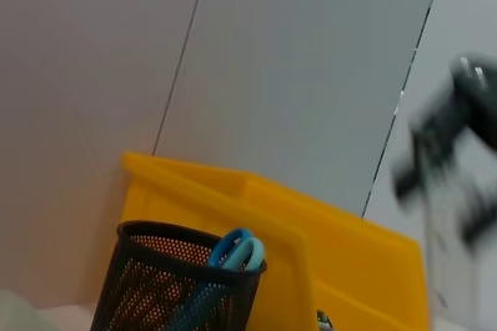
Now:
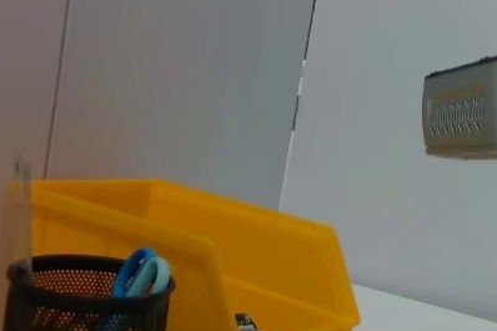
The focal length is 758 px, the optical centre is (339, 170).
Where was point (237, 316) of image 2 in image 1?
[318, 312]
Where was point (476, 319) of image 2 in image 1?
out of view
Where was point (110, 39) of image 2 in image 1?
[231, 33]
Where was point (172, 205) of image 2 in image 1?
[265, 200]
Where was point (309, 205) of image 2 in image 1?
[389, 224]
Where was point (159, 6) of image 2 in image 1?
[279, 9]
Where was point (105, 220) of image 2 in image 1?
[206, 200]
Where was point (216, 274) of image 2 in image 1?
[305, 265]
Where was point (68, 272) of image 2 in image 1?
[168, 241]
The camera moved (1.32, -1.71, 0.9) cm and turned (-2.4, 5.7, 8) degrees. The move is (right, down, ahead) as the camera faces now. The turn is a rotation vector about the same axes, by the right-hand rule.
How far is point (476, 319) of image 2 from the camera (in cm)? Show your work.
Same point in image 1: out of view, so can't triangulate
Depth by eye ≈ 84.7 cm
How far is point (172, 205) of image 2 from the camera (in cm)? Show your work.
Same point in image 1: (265, 200)
Lens distortion: small
Without the rotation = (265, 200) rotated by (2.4, -5.7, -8) degrees = (191, 184)
Parallax in y = 184 − 205 = -21 px
Pixels from centre = 184 − 170 = 14 px
Depth = (focal length × move down − pixels from centre × move ahead) ÷ parallax = (758 × (-1.71) − 14 × 0.9) ÷ (-21) = (-1296.18 − 12.6) ÷ (-21) = -1308.78 ÷ (-21) = 62.3 cm
